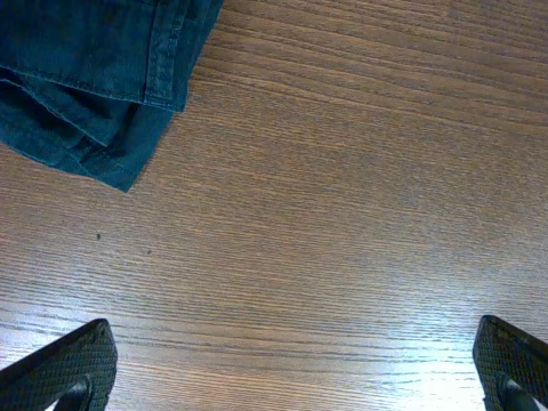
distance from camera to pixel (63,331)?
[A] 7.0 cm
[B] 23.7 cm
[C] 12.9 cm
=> B
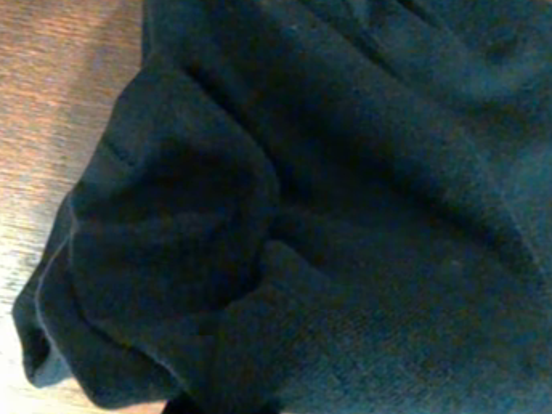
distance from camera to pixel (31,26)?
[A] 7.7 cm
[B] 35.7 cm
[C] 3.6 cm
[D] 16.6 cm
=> D
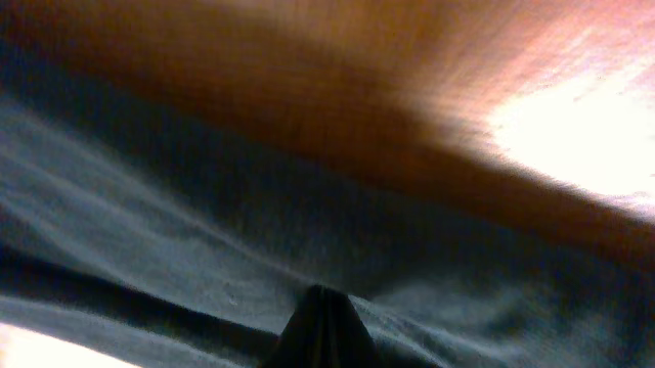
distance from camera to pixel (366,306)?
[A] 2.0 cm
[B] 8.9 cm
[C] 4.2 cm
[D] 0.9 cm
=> B
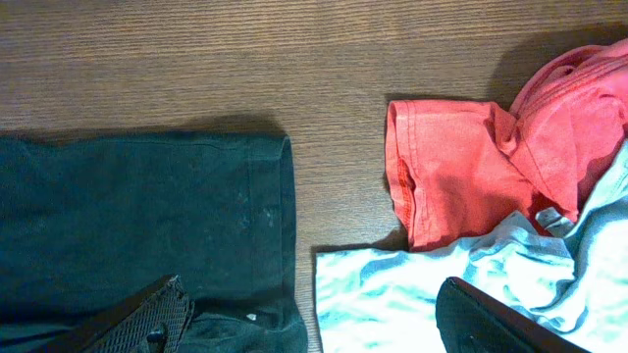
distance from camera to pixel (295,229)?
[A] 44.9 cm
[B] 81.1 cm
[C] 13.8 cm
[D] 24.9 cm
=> D
